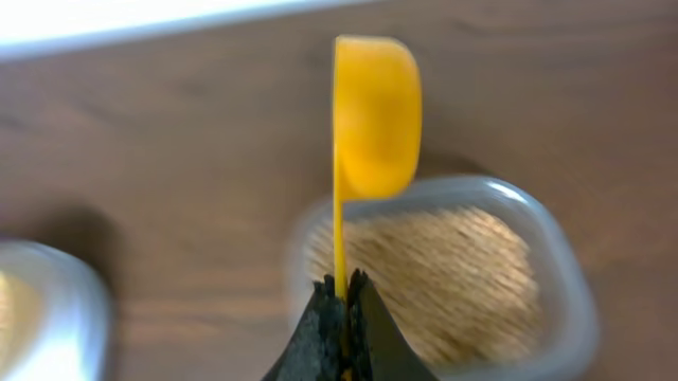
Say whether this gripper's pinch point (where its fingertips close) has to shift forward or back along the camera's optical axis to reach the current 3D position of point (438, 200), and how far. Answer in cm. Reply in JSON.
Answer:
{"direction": "forward", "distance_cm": 14.0}

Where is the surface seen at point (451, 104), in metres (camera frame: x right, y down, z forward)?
(0.120, -0.087, 0.354)

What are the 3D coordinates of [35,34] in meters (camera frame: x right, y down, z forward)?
(-0.342, -0.176, 0.388)

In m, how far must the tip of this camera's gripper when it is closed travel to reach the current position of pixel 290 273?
0.19

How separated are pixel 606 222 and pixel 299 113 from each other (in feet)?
0.97

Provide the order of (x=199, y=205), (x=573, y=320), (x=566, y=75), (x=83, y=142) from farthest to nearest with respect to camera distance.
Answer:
(x=566, y=75), (x=83, y=142), (x=199, y=205), (x=573, y=320)

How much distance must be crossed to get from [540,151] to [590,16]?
222mm

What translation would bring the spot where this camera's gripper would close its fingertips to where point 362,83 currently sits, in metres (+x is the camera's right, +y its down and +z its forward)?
(0.008, -0.067, 0.009)

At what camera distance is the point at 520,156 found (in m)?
0.32

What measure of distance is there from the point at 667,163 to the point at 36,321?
20.81 inches

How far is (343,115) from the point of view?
4.04 inches

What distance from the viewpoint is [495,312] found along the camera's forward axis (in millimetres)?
219

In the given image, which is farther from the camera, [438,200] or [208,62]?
[208,62]

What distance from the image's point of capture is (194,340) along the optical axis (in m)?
0.26

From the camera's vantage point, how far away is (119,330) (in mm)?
262

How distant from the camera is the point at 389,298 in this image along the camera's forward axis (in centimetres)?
21.7

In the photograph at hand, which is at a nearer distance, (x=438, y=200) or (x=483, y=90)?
(x=438, y=200)

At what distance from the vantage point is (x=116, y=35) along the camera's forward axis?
40.5 centimetres

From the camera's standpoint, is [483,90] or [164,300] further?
[483,90]

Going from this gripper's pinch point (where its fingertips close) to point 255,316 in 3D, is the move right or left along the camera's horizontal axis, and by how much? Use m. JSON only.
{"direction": "left", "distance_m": 0.061}

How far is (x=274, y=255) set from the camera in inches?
11.19

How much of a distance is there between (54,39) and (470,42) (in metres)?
0.48

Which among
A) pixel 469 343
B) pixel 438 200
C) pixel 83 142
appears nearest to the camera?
pixel 469 343

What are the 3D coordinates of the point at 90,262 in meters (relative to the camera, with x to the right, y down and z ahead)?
(-0.206, 0.062, 0.286)

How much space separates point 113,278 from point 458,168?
0.31 metres

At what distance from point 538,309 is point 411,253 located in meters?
0.08

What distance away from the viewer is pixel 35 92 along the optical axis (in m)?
0.37
